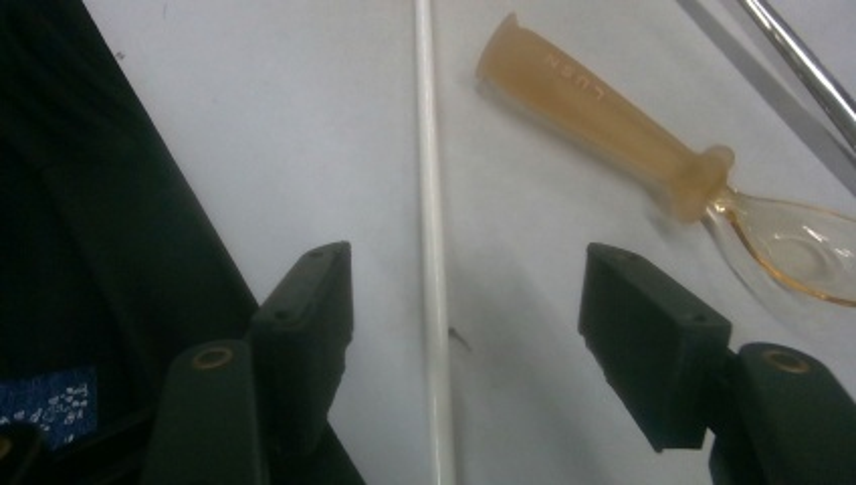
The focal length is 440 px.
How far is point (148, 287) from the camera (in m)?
0.19
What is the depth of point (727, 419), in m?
0.06
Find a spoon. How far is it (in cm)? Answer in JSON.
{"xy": [798, 237], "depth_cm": 13.1}
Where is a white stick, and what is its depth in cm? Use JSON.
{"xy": [429, 158], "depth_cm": 14.0}
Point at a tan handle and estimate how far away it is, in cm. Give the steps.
Location: (523, 65)
Edge pixels: (487, 48), (718, 193)
Span in the image = √((718 − 487)² + (193 − 48)²) = 273 px
Physical span ≈ 7.8 cm
Distance from the camera = focal length × physical span / span in the image = 440 × 7.8 / 273 = 12.6 cm
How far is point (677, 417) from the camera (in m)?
0.07
